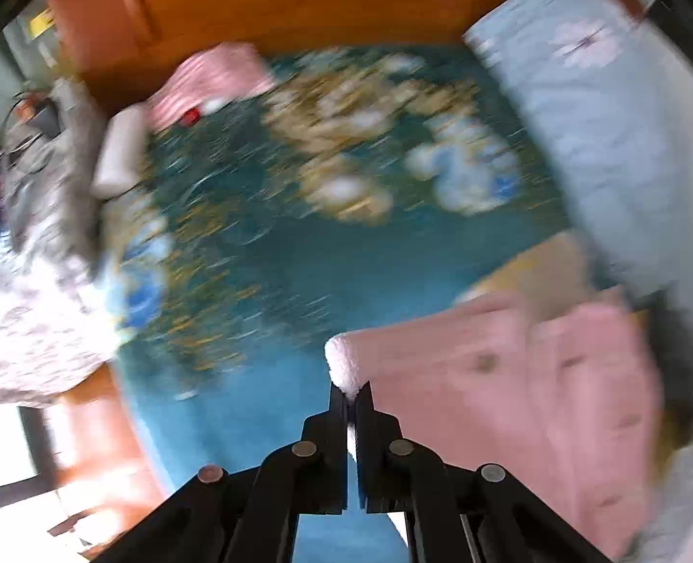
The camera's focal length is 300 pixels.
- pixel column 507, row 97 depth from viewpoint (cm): 50
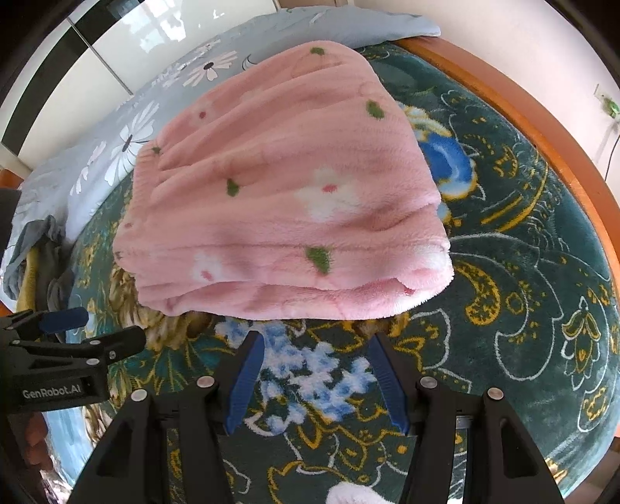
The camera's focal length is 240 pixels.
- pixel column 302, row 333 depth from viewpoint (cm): 18
